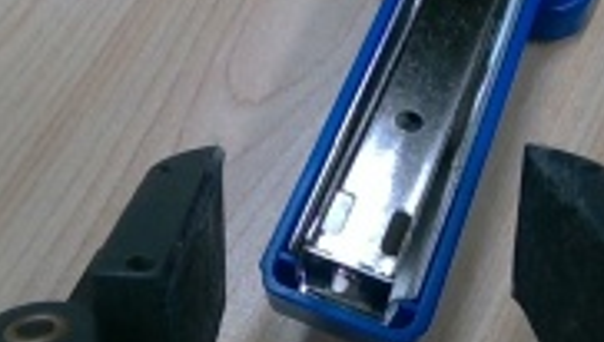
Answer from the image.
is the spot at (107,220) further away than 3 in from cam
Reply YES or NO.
YES
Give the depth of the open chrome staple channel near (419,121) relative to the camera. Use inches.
I'd say 4.5 in.
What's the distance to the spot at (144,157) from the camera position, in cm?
Close to 15.1 cm.
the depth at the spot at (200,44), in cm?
Depth: 16.3 cm.
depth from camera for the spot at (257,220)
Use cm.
The camera is 14.5 cm from the spot at (257,220).
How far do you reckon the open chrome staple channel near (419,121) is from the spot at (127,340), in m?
Approximately 0.061 m.
